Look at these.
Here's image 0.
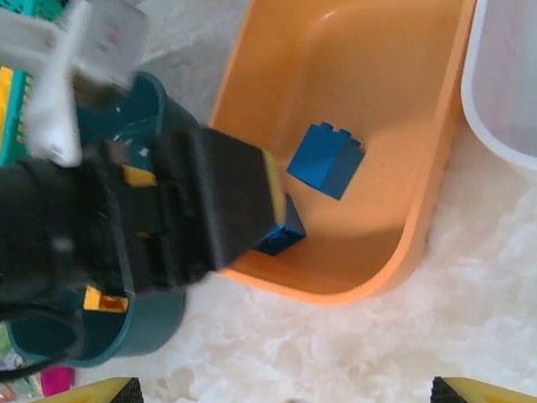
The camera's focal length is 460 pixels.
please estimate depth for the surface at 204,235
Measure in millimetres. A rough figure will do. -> 190
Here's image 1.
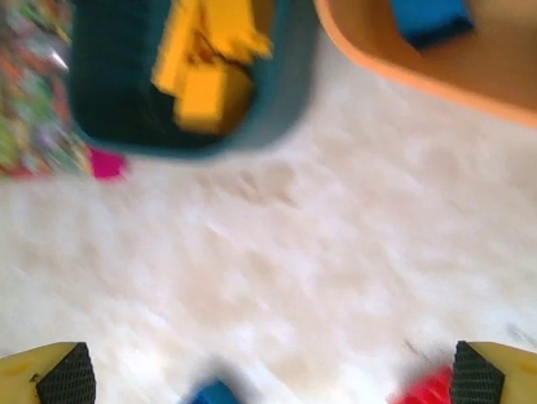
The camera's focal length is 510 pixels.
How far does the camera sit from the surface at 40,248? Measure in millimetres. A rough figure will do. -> 446
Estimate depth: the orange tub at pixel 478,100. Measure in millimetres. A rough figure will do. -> 196
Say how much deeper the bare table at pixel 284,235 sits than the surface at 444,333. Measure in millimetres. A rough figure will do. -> 51
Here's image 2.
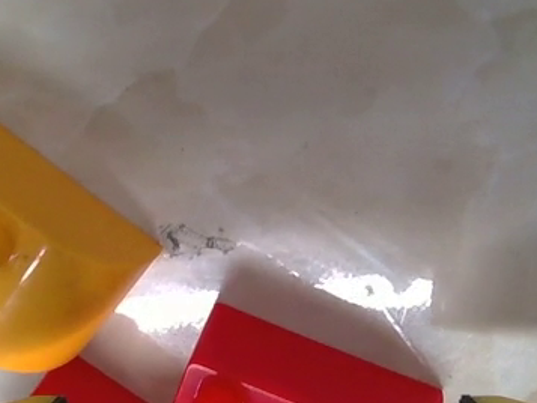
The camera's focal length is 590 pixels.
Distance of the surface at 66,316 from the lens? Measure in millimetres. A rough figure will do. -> 103
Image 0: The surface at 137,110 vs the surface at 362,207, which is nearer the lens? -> surface at 362,207
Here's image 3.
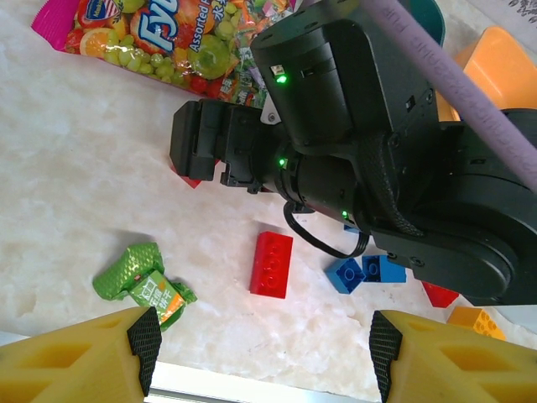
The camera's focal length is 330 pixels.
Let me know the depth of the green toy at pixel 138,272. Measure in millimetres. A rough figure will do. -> 286
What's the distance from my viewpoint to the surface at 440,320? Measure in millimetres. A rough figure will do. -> 439
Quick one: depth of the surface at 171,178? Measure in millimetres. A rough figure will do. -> 333
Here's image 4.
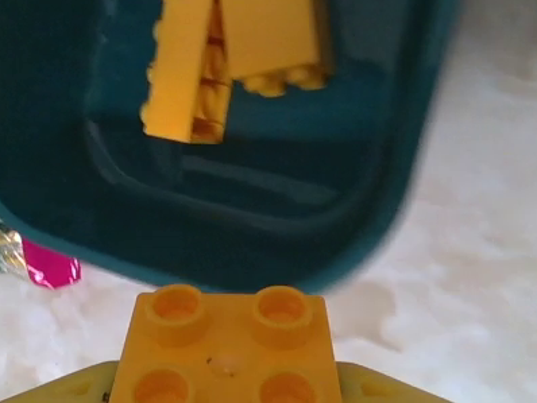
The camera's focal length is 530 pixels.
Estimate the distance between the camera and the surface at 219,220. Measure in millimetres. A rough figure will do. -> 224
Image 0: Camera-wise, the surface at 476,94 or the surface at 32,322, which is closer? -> surface at 476,94
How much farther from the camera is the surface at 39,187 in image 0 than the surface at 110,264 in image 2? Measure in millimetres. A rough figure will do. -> 79
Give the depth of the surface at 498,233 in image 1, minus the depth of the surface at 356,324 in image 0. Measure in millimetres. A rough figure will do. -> -46
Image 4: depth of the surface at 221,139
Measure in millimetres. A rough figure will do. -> 226
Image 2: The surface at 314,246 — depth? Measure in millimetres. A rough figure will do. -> 107
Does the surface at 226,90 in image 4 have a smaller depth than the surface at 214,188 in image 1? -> yes
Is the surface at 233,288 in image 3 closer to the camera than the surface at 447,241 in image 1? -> no
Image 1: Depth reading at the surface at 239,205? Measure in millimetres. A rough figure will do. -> 336
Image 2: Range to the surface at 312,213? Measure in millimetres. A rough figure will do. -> 105
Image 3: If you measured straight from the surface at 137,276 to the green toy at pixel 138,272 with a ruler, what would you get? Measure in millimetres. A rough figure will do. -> 4
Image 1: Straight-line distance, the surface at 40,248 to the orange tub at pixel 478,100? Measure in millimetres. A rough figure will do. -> 384
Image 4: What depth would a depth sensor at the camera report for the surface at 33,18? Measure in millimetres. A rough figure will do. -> 206
